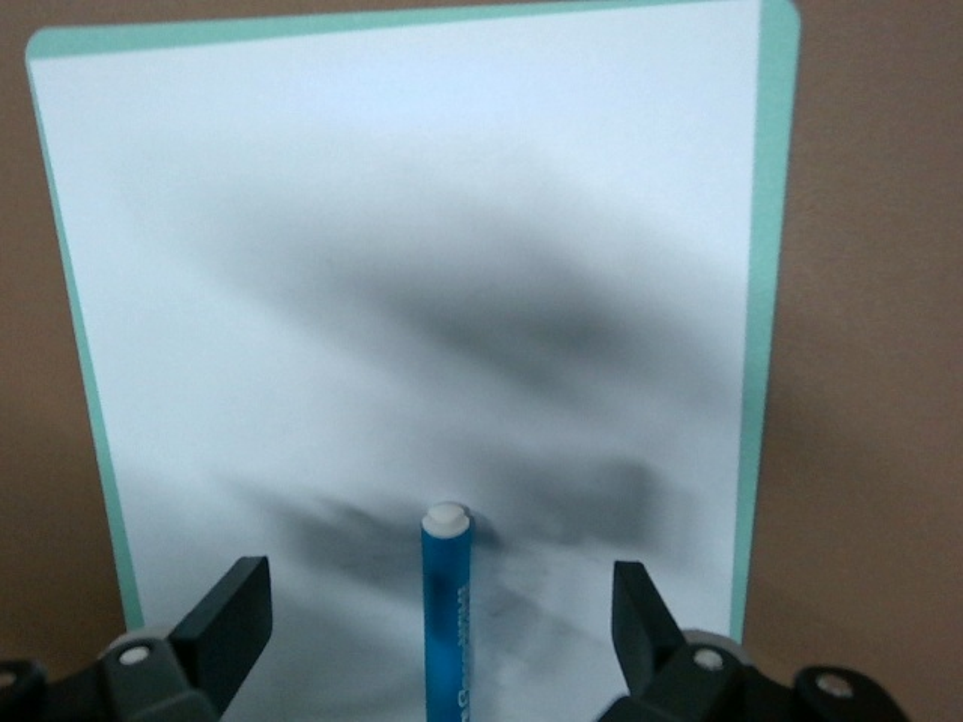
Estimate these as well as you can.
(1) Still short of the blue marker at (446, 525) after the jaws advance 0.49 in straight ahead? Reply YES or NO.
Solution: YES
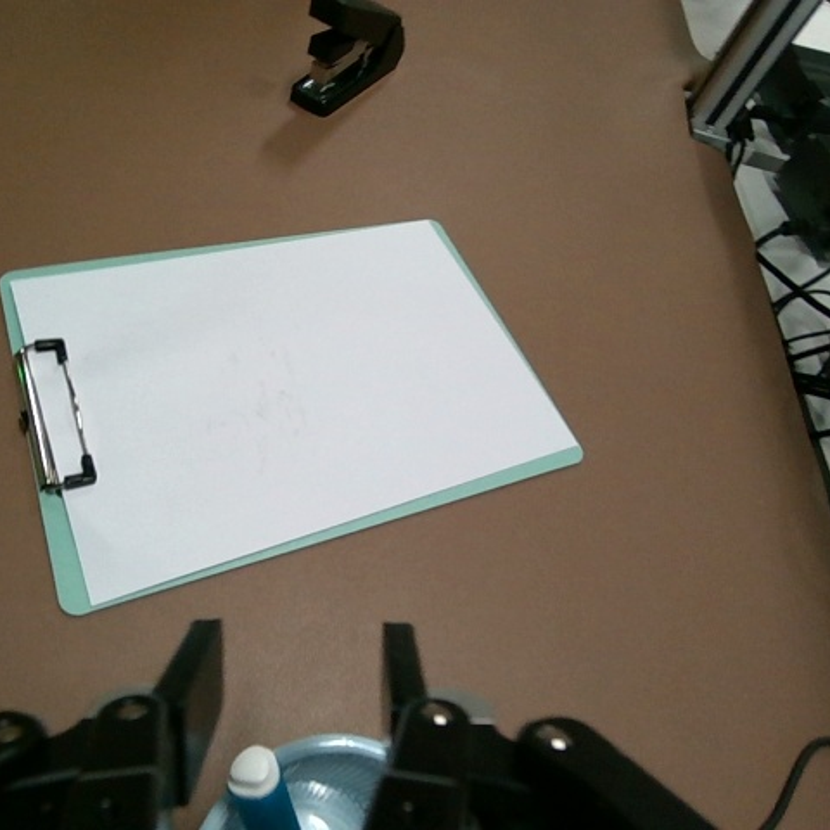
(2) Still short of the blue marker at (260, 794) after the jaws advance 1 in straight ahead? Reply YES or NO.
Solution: NO
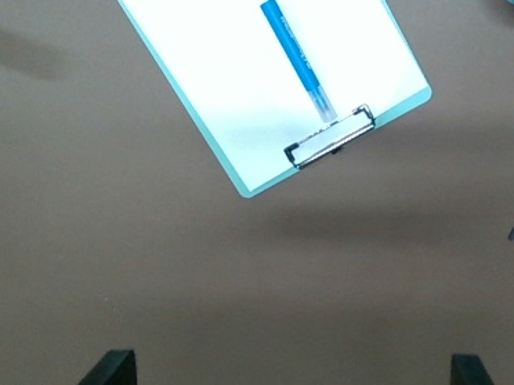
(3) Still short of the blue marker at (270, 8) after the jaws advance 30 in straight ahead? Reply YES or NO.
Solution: NO
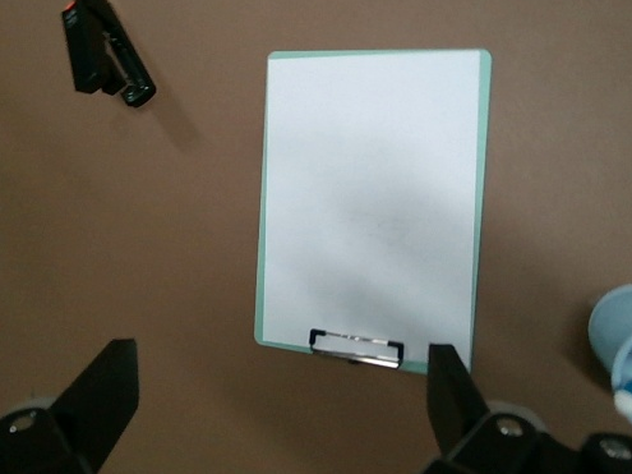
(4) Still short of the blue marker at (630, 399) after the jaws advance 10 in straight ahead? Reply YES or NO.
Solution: NO
